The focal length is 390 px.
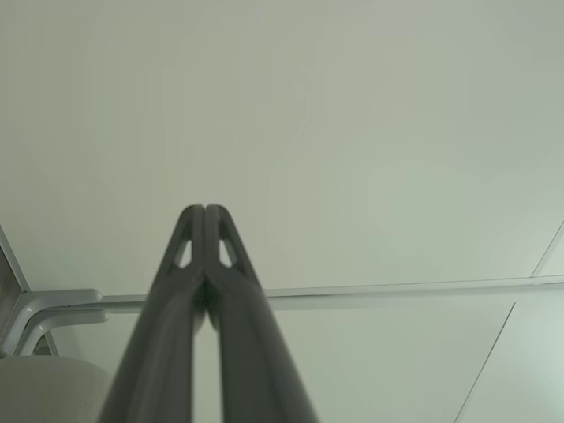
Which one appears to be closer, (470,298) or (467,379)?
(470,298)

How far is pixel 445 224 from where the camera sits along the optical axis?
2.829 feet

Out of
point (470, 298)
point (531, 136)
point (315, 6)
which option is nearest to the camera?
point (315, 6)

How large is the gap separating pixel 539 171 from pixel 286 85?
20.70 inches

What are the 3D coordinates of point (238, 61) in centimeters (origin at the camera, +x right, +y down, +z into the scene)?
(-6.7, -23.4, 58.6)

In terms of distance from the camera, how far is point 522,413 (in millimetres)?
1381

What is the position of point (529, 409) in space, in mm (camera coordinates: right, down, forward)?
(768, 622, 1365)

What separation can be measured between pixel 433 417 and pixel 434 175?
0.931 metres

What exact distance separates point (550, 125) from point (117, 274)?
0.885 metres

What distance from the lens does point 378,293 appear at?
965 millimetres

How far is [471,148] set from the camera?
75.5 cm

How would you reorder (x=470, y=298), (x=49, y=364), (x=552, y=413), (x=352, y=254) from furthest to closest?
(x=552, y=413)
(x=470, y=298)
(x=352, y=254)
(x=49, y=364)

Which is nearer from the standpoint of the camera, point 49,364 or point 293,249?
point 49,364

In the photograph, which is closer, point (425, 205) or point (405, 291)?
point (425, 205)

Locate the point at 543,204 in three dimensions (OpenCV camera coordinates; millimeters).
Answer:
(517, -17, 863)

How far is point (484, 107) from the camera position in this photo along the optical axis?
70.6 centimetres

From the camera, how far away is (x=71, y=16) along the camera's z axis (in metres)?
0.501

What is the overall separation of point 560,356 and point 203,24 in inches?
49.75

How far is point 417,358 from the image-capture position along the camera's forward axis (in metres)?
1.128

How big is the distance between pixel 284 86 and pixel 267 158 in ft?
0.440

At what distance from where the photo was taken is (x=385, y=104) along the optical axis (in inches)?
26.50

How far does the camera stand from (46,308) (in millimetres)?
838

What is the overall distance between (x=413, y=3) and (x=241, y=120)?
0.305 m
